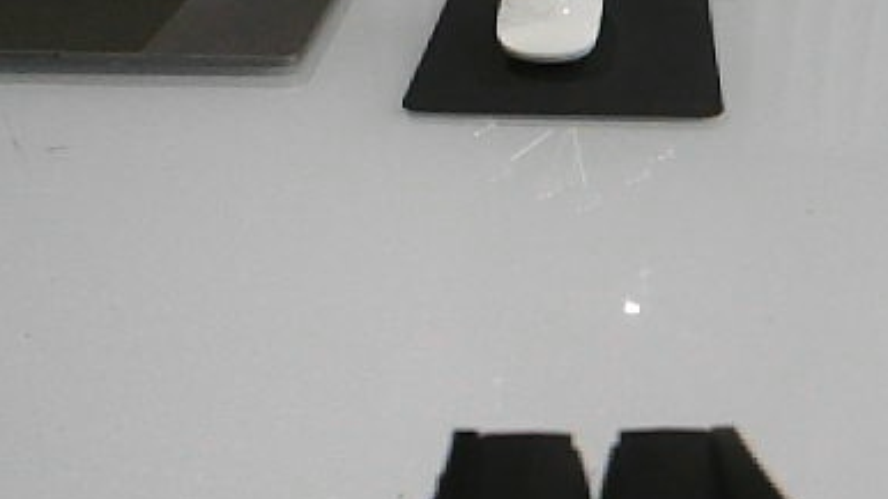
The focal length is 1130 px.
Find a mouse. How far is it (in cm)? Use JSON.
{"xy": [546, 17], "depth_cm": 62.3}
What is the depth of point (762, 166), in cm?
52.5
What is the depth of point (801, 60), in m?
0.632
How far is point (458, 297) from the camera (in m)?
0.432
